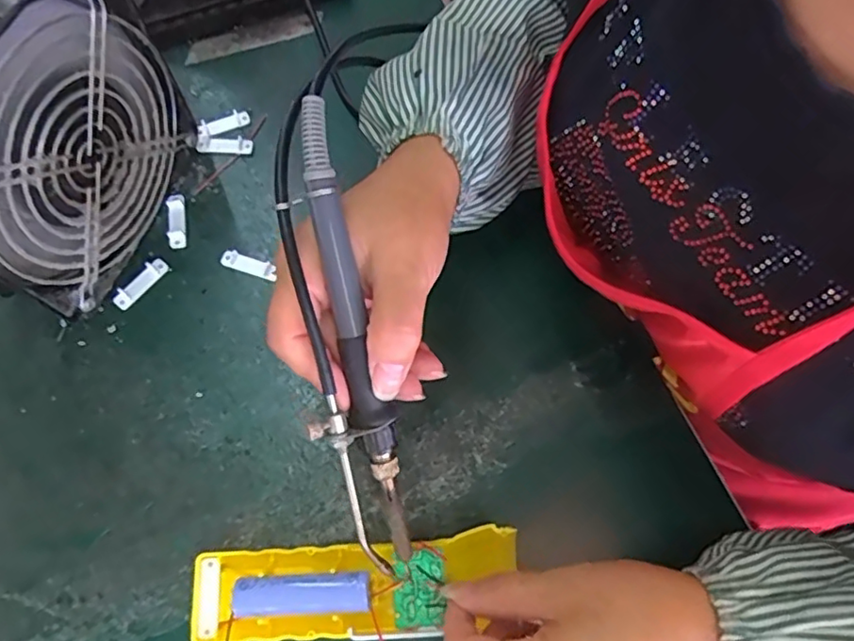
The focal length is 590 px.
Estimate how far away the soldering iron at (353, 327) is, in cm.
24.9
